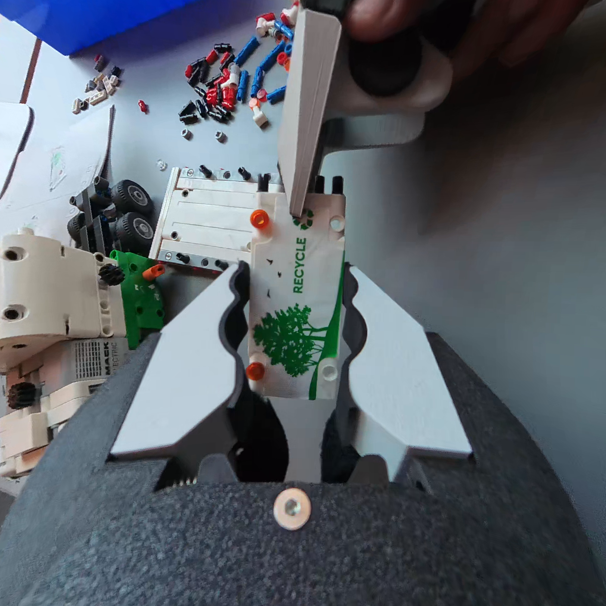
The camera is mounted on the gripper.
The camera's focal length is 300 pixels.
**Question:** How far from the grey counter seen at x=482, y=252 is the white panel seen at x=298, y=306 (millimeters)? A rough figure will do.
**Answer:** Approximately 98 millimetres

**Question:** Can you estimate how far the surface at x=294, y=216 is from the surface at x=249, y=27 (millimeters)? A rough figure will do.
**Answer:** Approximately 225 millimetres

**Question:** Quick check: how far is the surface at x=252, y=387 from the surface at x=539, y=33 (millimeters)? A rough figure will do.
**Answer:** Approximately 191 millimetres

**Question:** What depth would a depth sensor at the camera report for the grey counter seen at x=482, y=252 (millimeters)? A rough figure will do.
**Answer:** Approximately 152 millimetres

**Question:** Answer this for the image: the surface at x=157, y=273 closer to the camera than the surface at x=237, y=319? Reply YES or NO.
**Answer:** NO

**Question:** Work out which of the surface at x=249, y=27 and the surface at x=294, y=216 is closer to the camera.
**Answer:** The surface at x=294, y=216

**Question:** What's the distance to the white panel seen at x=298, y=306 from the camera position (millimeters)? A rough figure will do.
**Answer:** Approximately 129 millimetres

